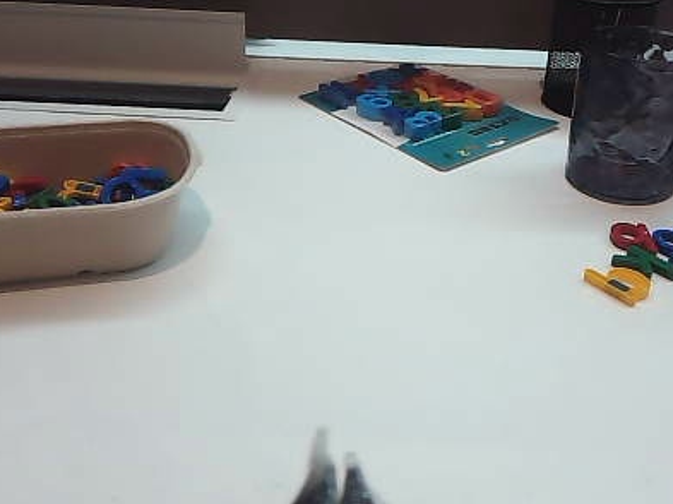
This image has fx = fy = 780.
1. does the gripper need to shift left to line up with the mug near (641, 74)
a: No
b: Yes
a
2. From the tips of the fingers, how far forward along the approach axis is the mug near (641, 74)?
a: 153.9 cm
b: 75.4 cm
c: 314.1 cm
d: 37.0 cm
d
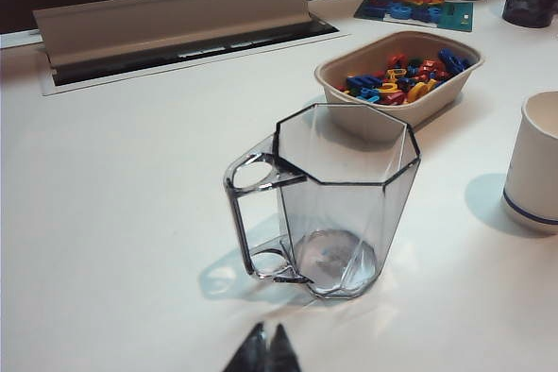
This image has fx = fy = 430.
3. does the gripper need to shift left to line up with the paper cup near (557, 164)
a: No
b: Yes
a
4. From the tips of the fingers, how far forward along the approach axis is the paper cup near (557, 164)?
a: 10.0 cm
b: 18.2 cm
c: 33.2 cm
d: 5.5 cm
b
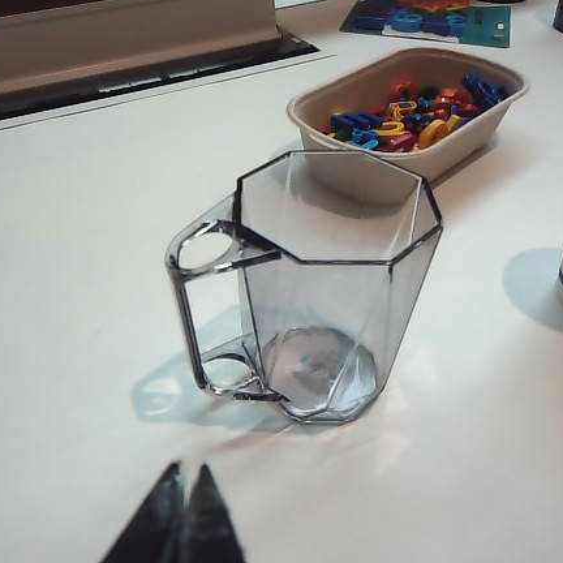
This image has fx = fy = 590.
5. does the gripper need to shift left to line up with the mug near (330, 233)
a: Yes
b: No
b
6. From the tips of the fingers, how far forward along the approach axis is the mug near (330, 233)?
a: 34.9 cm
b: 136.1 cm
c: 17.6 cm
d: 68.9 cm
c
